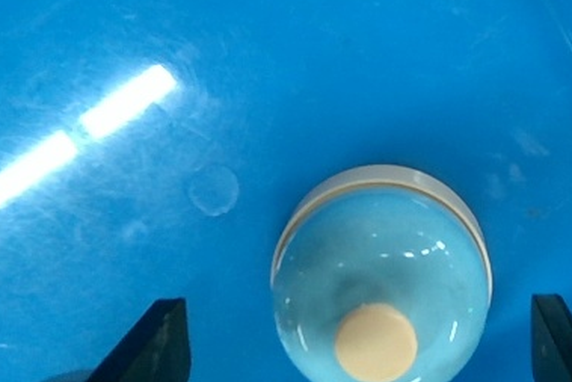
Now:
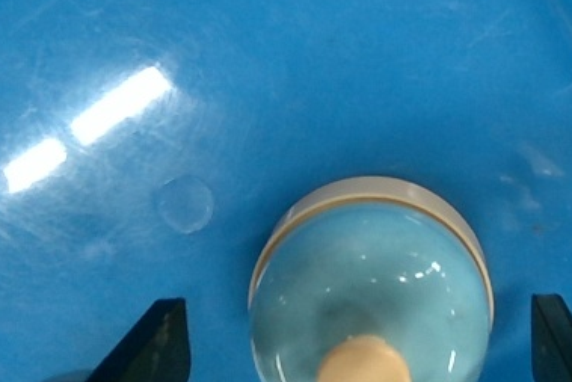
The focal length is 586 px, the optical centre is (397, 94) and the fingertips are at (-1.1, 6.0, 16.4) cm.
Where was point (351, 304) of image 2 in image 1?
[364, 276]
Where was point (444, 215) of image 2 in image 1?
[447, 199]
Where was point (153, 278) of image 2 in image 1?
[184, 256]
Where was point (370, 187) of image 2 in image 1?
[380, 174]
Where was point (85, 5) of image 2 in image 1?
[124, 9]
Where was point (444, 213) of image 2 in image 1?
[447, 197]
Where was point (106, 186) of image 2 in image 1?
[142, 173]
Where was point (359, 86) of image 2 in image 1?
[373, 83]
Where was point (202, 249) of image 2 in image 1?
[229, 230]
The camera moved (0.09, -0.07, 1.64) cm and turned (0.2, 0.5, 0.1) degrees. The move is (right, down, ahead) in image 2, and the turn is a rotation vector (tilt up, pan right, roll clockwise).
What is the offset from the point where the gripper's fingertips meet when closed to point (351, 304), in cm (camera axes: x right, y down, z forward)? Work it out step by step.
In image 1: (364, 276)
Lens distortion: small
Without the rotation = (364, 276) rotated by (-0.2, -0.5, -0.1) degrees = (359, 278)
Disparity in y = 278 - 304 = -26 px
Pixels from centre = 278 - 94 = 184 px
Depth = (focal length * move down - pixels from centre * move ahead) / disparity = (586 * (-0.07) - 184 * 1.64) / (-26) = (-41.02 - 301.76) / (-26) = -342.78 / (-26) = 13.2 cm
Right of the camera = (x - centre x) * depth / focal length = (351 - 397) * 13.2 / 586 = -1.0 cm
Down from the camera = (y - centre y) * depth / focal length = (304 - 94) * 13.2 / 586 = 4.7 cm
From the fingertips = (right, down, depth) - fingertips = (-1.0, 4.7, 13.2) - (-1.1, 6.0, 16.4) = (0.1, -1.3, -3.2) cm
Between the fingers? maybe
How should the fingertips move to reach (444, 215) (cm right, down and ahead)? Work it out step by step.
In image 1: (447, 199)
Lens distortion: small
Without the rotation = (447, 199) rotated by (-0.2, -0.5, -0.1) degrees = (442, 201)
Disparity in y = 201 - 215 = -14 px
Pixels from centre = 201 - 94 = 107 px
Depth = (focal length * move down - pixels from centre * move ahead) / disparity = (586 * (-0.07) - 107 * 1.64) / (-14) = (-41.02 - 175.48) / (-14) = -216.5 / (-14) = 15.5 cm
Right of the camera = (x - centre x) * depth / focal length = (444 - 397) * 15.5 / 586 = 1.2 cm
Down from the camera = (y - centre y) * depth / focal length = (215 - 94) * 15.5 / 586 = 3.2 cm
From the fingertips = (right, down, depth) - fingertips = (1.2, 3.2, 15.5) - (-1.1, 6.0, 16.4) = (2.3, -2.8, -0.9) cm
Between the fingers? no
